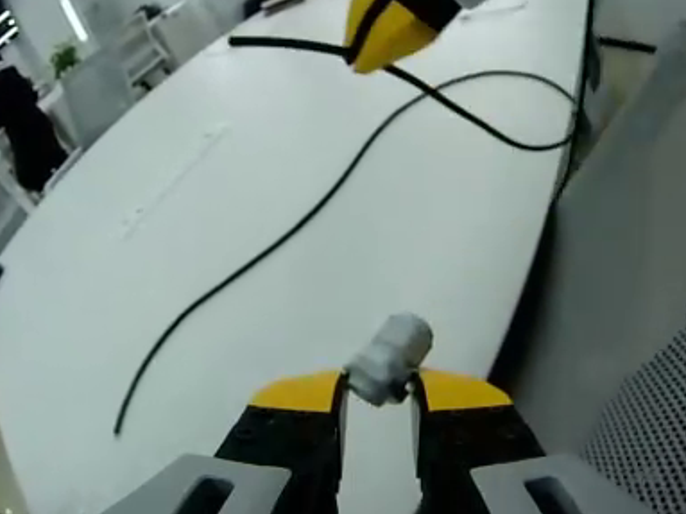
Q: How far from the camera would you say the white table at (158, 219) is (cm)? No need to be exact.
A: approx. 56cm
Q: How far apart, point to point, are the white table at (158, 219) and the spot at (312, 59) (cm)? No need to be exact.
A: approx. 47cm
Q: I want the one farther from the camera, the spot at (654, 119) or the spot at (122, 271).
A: the spot at (122, 271)
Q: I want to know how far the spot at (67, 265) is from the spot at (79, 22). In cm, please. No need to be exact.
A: approx. 549cm
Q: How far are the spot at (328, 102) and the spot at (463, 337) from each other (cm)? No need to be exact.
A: approx. 46cm
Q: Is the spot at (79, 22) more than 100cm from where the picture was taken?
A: yes
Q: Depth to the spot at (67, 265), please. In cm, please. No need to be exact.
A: approx. 59cm
